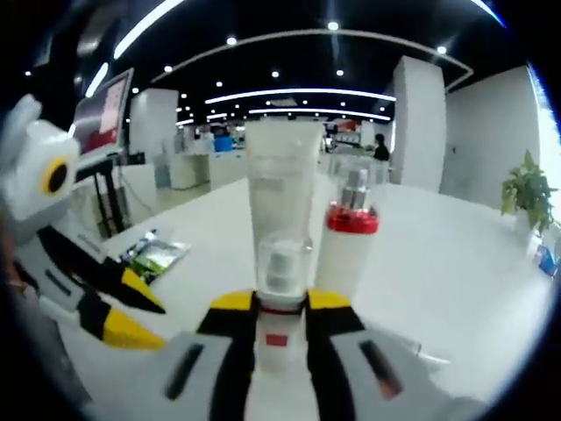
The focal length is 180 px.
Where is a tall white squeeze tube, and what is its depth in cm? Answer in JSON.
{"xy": [283, 148], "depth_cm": 12.3}
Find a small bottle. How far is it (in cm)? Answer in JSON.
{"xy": [351, 218], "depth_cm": 11.2}
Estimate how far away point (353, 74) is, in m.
3.080
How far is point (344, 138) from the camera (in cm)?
447.5
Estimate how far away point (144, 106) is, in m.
2.707
